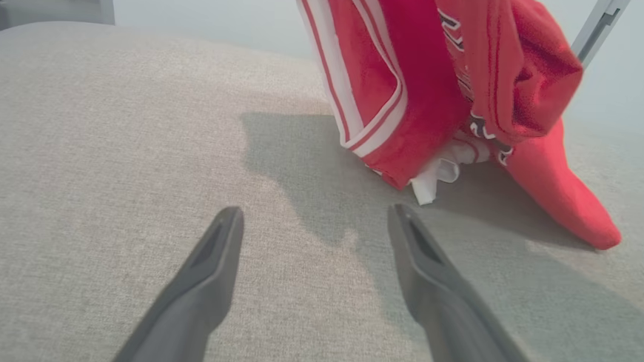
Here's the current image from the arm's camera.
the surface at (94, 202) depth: 213 mm.
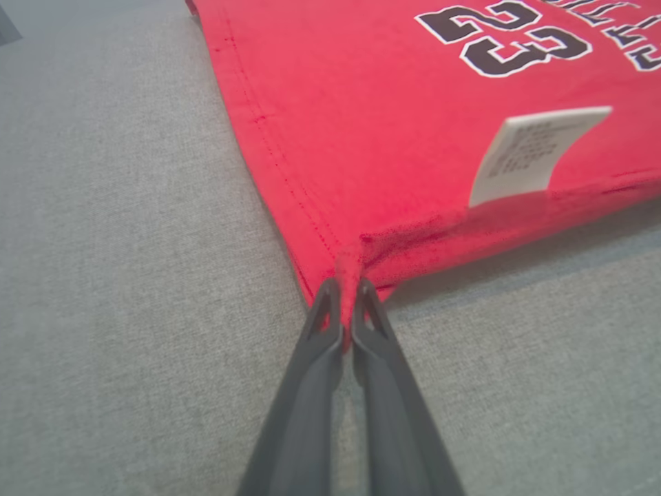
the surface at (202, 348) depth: 131 mm.
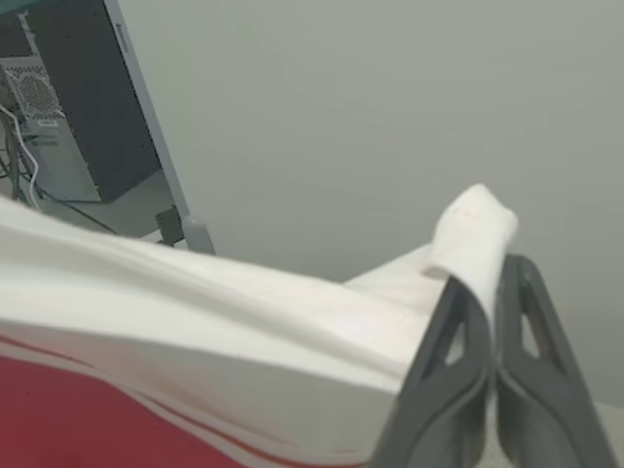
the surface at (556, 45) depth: 485 mm.
